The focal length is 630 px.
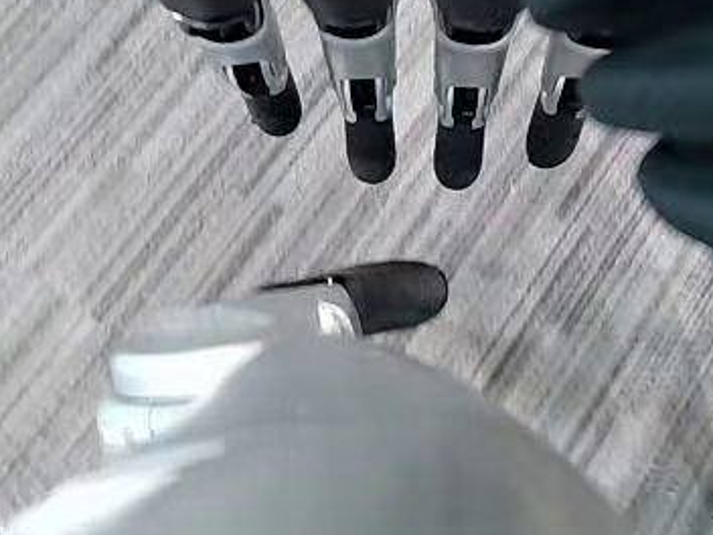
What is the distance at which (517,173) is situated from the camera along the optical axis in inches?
20.48

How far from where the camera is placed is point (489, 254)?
0.514 meters

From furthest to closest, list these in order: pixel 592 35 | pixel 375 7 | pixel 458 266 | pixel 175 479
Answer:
1. pixel 458 266
2. pixel 175 479
3. pixel 375 7
4. pixel 592 35

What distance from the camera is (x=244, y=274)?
20.33 inches

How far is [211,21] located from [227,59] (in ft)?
0.080

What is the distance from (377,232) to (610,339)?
21.5 centimetres

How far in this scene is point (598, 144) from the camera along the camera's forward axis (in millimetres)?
521

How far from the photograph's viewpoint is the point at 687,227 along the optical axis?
60 mm

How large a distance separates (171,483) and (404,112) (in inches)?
14.65

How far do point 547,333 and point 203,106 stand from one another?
33.6 cm

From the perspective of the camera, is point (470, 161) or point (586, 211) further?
point (586, 211)

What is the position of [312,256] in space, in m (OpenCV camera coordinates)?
(-0.034, -0.009, 0.516)

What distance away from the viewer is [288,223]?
0.518 m

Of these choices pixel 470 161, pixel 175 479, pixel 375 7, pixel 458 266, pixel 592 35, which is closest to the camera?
pixel 592 35

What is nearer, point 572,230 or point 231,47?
point 231,47

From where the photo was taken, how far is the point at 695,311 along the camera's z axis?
1.669ft

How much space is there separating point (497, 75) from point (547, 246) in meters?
0.405

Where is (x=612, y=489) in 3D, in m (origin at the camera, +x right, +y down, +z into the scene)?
(0.210, 0.183, 0.495)

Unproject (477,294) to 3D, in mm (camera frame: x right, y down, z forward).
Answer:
(100, 23, 511)

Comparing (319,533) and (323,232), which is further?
(323,232)

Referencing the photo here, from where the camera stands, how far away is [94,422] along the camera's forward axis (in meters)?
0.508

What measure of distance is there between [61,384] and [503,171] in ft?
1.266

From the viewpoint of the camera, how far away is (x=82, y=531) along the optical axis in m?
0.223
